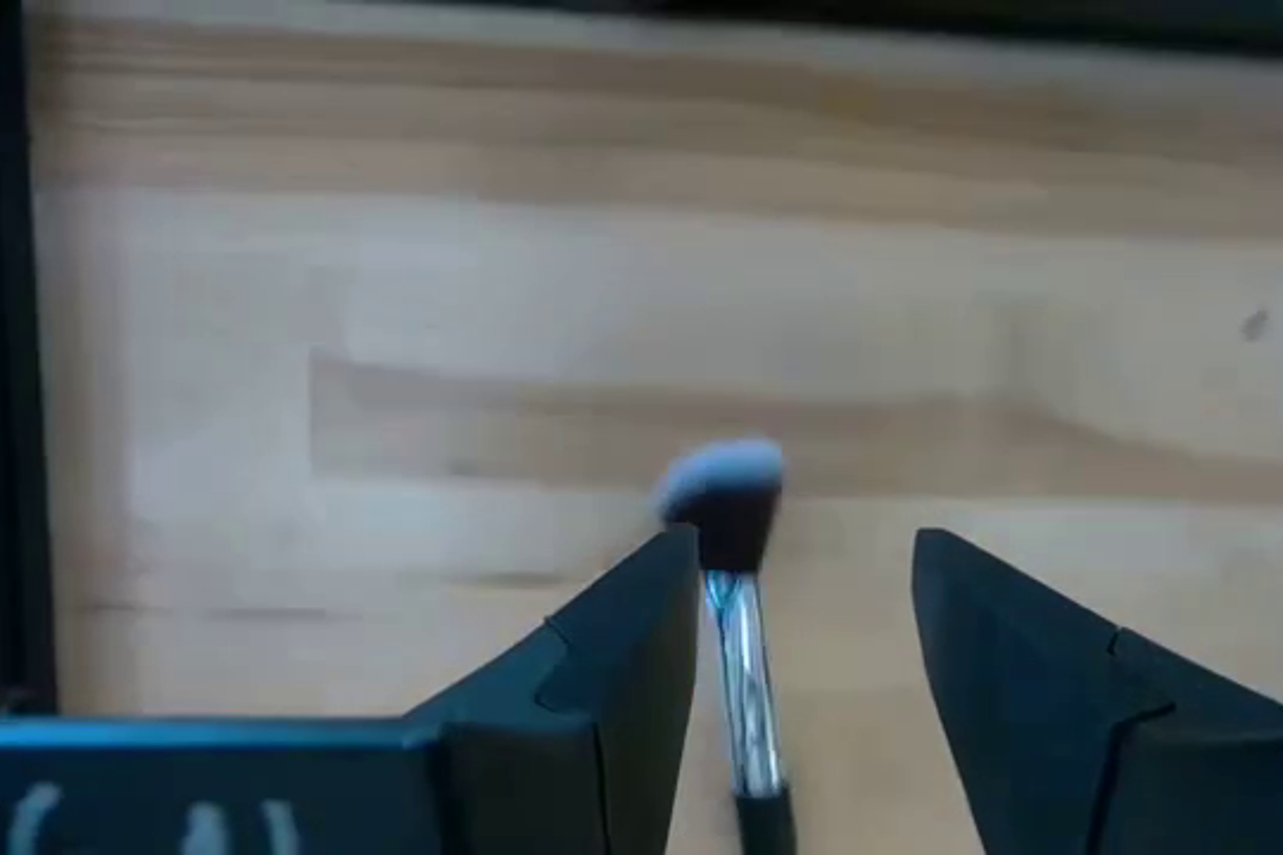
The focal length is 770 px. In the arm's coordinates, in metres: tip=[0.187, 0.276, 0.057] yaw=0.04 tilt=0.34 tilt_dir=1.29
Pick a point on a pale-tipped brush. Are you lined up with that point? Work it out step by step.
Pale-tipped brush: at (735, 594)
Where the gripper would land: (771, 523)
Offset right in the image ≈ -0.008 m
Offset up in the image ≈ -0.014 m
Image right, in the arm's axes = (cos(yaw), sin(yaw)) = (cos(0.04), sin(0.04)) = (0.999, 0.040)
Image up, in the arm's axes = (-sin(yaw), cos(yaw)) = (-0.040, 0.999)
Move = offset right × image right + offset up × image up = -0.008 × (0.999, 0.040) + (-0.014) × (-0.040, 0.999) = (-0.007, -0.014) m
New position = tip + move = (0.187, 0.276) + (-0.007, -0.014) = (0.180, 0.262) m
Length of the move = √((-0.007)² + (-0.014)²) = 0.016 m
Lined up (within 0.02 m)? 0.016 < 0.02, so yes
